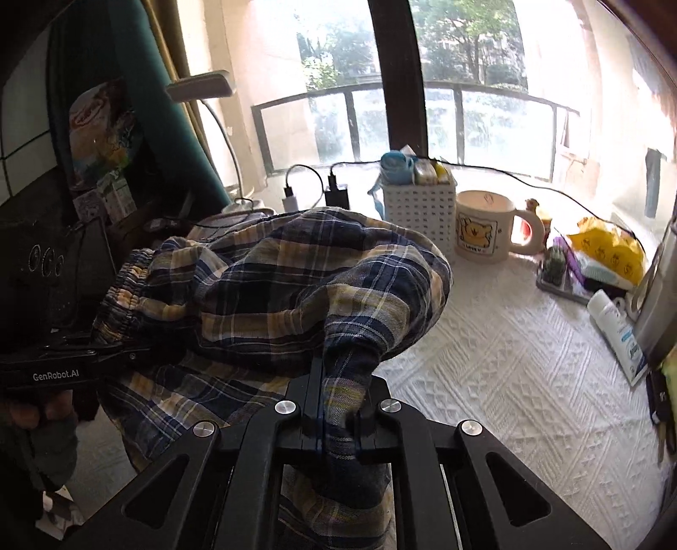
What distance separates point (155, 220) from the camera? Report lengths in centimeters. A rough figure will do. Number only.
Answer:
39
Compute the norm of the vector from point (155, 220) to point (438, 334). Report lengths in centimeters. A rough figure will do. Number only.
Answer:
50
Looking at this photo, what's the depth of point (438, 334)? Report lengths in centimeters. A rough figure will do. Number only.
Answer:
25
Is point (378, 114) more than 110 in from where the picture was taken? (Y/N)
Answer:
N
